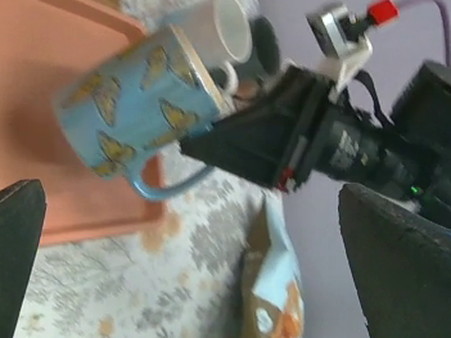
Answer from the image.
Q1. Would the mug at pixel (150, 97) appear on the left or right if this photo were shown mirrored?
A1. right

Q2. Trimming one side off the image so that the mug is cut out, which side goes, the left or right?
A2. left

